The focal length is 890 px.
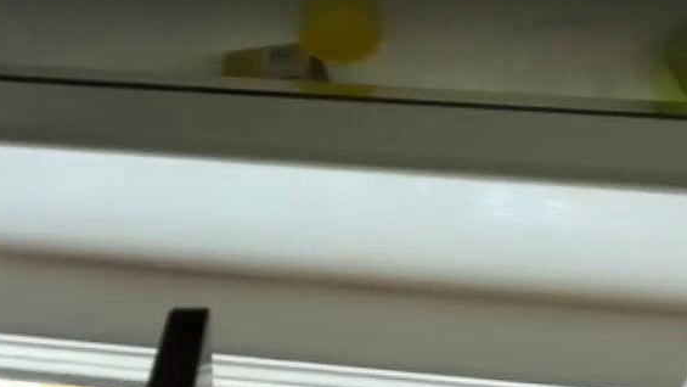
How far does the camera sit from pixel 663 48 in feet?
2.073

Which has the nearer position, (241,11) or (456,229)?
(456,229)

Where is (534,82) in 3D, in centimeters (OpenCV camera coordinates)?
(13.6, -7.9, 65.3)

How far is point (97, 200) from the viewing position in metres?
0.405

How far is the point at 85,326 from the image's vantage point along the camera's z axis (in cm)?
42.0

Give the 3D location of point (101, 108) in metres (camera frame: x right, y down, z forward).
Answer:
(-0.112, -0.039, 0.406)

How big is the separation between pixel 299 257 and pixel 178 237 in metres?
0.059

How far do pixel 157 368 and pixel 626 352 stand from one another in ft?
1.099

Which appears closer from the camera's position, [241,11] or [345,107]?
[345,107]

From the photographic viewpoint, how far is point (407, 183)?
14.93 inches

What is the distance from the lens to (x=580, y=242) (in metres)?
0.401

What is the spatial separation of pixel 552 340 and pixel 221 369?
0.157 metres

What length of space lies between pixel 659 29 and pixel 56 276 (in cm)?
44.0

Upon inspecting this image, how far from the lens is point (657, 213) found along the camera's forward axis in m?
0.382

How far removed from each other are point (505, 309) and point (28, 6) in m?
0.435

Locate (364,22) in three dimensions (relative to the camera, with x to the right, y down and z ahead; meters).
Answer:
(0.014, -0.122, 0.646)

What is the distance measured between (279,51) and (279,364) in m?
0.325

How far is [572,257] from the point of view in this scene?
409mm

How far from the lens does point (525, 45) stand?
0.647 m

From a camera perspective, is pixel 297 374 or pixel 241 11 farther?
pixel 241 11

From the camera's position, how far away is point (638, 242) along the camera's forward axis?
398mm
